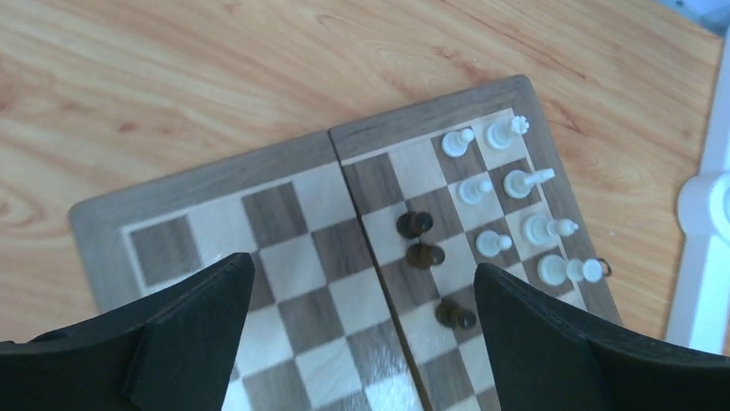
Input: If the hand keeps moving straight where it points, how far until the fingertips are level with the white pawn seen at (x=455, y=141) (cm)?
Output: approx. 10.8 centimetres
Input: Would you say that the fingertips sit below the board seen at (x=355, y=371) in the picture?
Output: no
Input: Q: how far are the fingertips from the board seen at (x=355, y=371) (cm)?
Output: approx. 10.4 centimetres
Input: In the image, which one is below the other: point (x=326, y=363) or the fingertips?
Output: point (x=326, y=363)
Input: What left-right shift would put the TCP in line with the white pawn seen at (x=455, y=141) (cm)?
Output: 5.3 centimetres to the right
